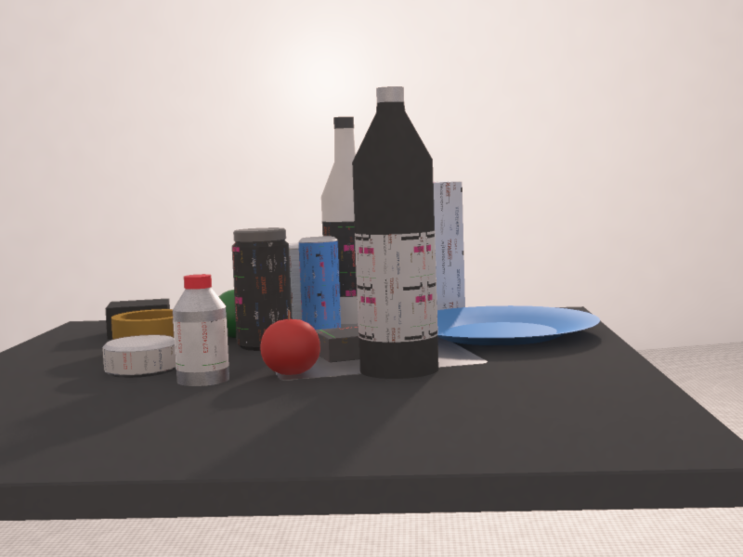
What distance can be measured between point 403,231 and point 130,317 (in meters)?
0.441

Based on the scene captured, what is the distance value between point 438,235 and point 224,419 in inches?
22.65

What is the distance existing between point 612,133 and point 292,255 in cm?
415.7

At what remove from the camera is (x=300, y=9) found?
4.754 meters

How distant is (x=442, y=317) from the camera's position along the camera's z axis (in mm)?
1348

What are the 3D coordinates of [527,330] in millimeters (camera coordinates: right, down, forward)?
(207, 69, 1276)

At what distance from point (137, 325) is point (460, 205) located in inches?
19.25

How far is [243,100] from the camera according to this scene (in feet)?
15.556

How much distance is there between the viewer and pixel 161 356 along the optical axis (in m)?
1.093

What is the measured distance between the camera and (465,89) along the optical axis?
16.327 feet

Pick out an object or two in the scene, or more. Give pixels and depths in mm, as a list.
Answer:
- jar (260, 282): 1203 mm
- bottle (201, 334): 1026 mm

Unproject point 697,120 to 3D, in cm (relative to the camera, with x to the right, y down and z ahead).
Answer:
(179.4, -87.0, 527.5)

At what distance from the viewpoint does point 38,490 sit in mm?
721

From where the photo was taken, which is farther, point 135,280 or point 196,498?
point 135,280

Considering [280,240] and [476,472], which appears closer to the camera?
[476,472]

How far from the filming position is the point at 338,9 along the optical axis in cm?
479.4

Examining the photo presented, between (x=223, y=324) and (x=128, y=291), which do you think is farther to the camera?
(x=128, y=291)

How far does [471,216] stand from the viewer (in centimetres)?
505.5
